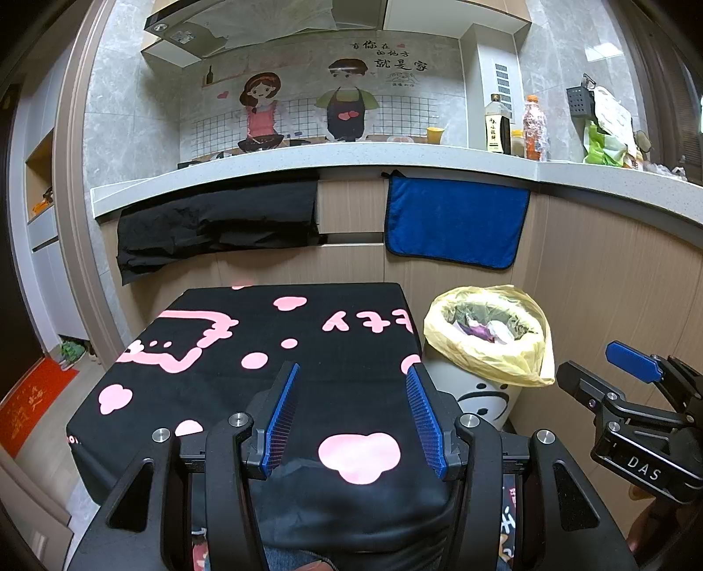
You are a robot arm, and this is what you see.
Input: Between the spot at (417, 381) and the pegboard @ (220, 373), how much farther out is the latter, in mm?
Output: I don't see the pegboard anywhere in the frame.
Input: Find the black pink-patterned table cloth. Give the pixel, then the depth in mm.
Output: (264, 352), 424 mm
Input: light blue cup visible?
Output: nope
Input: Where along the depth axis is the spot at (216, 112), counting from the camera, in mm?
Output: Maybe 917 mm.
